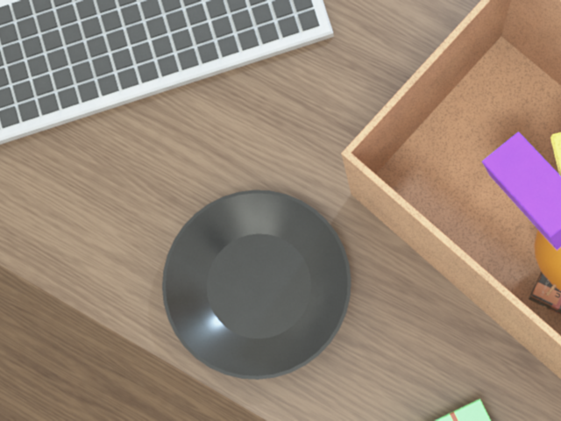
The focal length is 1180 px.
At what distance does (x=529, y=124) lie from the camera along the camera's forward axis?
3.399ft

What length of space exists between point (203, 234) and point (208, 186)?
4.8 centimetres

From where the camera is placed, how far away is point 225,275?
1.040m

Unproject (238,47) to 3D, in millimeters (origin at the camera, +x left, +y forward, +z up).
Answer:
(37, 1063, 146)

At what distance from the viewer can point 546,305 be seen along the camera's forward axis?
99.5 cm

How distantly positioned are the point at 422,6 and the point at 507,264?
0.805 ft

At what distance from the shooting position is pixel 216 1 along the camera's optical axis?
3.507ft

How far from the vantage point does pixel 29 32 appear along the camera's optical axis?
1.082 meters

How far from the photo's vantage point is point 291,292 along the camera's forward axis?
3.384ft

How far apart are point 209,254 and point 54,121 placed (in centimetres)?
18.7

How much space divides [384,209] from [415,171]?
0.315 feet

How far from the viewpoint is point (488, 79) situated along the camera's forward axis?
1046mm

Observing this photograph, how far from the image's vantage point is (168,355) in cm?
103.7

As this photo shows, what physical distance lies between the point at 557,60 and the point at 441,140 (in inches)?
4.82

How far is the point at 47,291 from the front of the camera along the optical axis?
105.8 centimetres

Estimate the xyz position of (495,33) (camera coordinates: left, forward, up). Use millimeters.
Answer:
(-186, 1017, 153)

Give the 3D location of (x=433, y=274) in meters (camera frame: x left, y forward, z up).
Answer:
(-0.133, 1.026, -0.055)
